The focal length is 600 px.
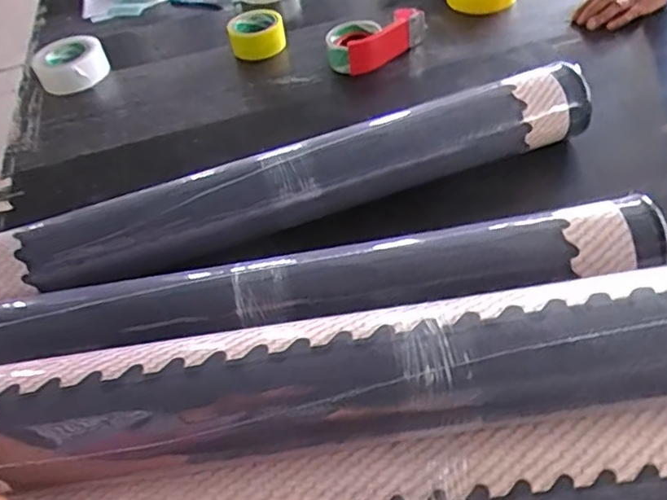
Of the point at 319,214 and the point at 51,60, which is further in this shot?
the point at 51,60

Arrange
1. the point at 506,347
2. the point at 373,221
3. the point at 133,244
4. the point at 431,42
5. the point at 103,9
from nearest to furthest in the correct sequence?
the point at 506,347, the point at 133,244, the point at 373,221, the point at 431,42, the point at 103,9

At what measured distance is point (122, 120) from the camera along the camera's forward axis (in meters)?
0.973

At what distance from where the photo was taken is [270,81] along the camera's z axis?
3.299 feet

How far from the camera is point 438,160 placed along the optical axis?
2.486 feet

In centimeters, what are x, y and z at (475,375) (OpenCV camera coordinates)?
(9.7, 8.6, 41.6)

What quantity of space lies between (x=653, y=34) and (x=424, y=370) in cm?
90.3

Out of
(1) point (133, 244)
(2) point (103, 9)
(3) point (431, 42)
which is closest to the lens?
(1) point (133, 244)

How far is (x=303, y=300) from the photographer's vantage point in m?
0.595

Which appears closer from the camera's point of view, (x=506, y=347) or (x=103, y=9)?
(x=506, y=347)

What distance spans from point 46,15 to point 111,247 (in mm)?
941

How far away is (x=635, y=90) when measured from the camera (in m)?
0.899

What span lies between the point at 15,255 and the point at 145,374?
0.331m

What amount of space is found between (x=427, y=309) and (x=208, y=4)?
1.016 metres

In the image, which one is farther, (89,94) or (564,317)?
(89,94)

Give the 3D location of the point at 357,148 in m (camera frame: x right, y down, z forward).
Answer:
(0.028, -0.122, 0.726)

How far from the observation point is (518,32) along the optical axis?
101.3 cm

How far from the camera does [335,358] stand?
0.423 metres

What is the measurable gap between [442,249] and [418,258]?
25 millimetres

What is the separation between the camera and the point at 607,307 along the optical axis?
0.425 metres

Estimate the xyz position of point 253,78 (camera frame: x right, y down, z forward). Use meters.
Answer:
(-0.134, -0.288, 1.007)

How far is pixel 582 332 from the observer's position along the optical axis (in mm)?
413

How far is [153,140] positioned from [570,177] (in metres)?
0.618
